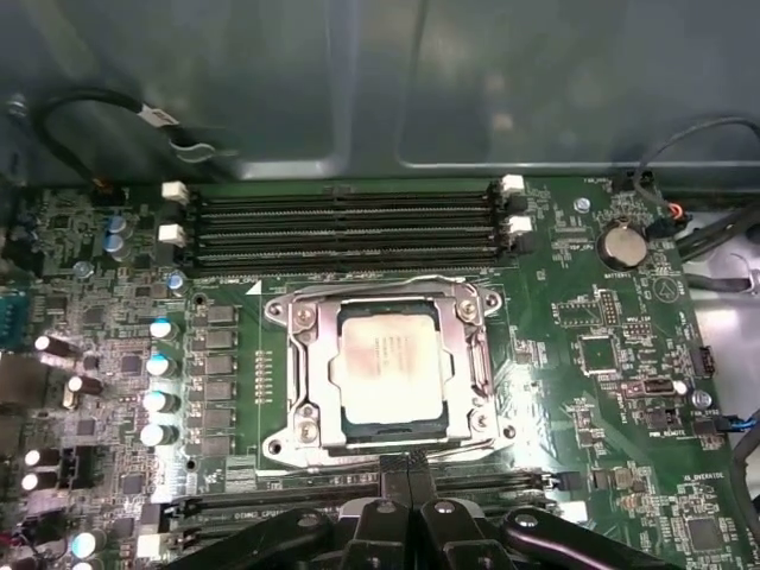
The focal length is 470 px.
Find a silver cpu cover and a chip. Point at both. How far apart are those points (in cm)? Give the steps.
Silver cpu cover: pixel (388, 362), depth ≈ 19.0 cm
Chip: pixel (703, 529), depth ≈ 18.6 cm
Offset across the image ≈ 14.2 cm
Depth offset = 19.0 − 18.6 = 0.4 cm
Straight-line distance = √(offset across the image² + depth offset²) = √(14.2² + 0.4²) = 14.2 cm
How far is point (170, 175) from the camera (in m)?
0.212
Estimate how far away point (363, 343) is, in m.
0.192
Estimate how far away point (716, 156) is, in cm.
22.6
